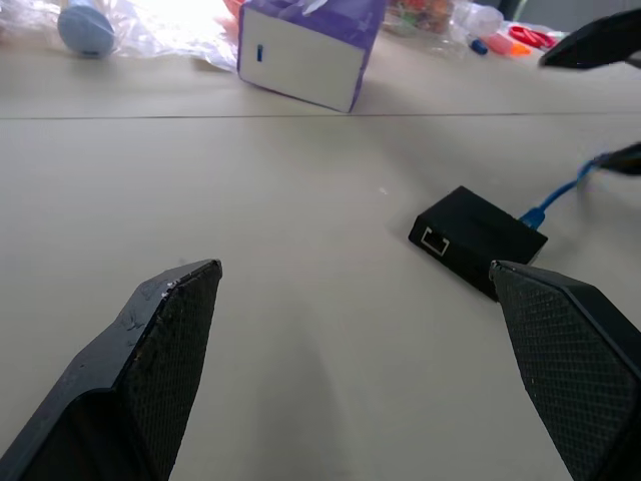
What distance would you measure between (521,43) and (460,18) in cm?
14.8

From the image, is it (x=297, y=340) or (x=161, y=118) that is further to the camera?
(x=161, y=118)

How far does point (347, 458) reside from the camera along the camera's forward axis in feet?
0.39

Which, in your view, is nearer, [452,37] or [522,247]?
[522,247]

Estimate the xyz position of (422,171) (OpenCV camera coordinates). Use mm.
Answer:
(67, -49, 262)

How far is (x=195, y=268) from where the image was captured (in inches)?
3.35

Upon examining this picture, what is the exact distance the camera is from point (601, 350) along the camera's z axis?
2.41 inches

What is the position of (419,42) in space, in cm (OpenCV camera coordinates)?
(11.5, -23.9, 46.0)

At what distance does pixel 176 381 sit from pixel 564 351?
7.0cm

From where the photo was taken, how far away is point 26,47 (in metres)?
0.25

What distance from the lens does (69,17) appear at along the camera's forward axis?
0.809ft

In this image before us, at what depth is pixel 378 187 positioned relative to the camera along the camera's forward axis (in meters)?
0.24

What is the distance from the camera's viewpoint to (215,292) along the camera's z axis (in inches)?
3.84

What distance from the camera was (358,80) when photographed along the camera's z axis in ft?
0.89

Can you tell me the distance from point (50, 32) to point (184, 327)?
0.910ft

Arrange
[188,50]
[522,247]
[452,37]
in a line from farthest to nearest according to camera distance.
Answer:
[452,37] → [188,50] → [522,247]

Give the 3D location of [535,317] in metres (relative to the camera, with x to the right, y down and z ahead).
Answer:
(0.044, 0.015, 0.081)

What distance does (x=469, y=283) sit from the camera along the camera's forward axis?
7.84 inches

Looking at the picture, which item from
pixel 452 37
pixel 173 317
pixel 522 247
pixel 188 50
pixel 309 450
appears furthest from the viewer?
pixel 452 37

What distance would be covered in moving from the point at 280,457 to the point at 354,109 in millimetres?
256

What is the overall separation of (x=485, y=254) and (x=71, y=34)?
28.8 cm

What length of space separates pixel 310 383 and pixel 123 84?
22.3 centimetres

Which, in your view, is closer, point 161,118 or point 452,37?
point 161,118
